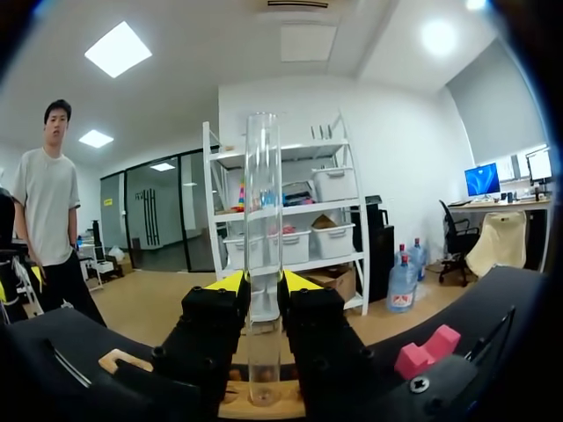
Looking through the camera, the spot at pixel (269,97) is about 183 cm away.
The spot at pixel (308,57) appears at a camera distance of 150 cm.
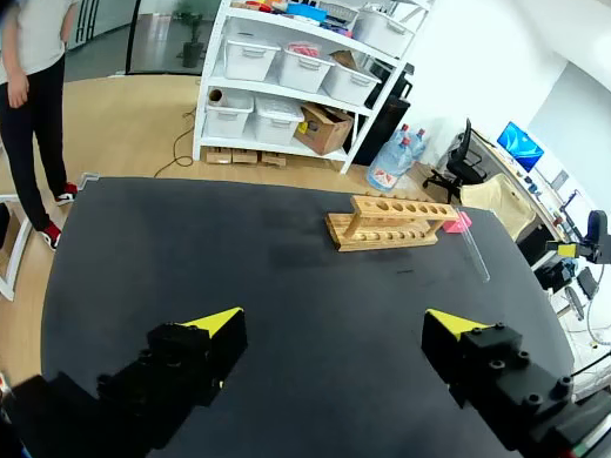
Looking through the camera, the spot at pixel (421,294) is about 37 cm away.
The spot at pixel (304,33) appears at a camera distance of 134 cm.
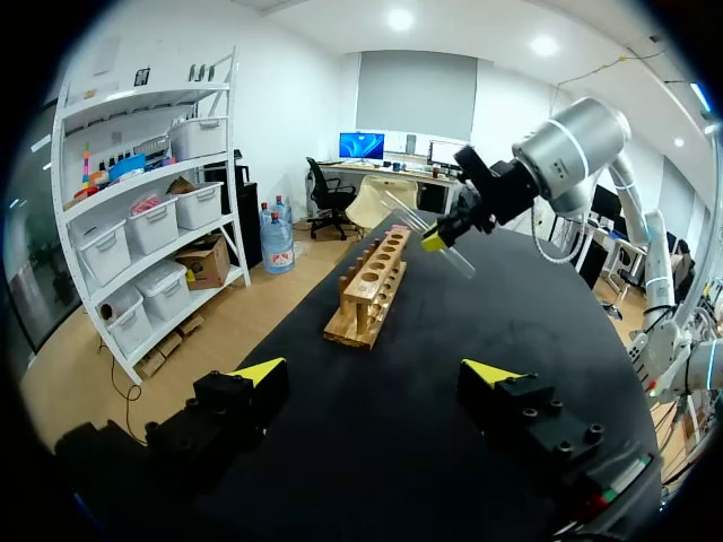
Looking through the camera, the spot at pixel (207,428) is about 5 cm away.
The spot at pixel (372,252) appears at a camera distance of 39 cm.
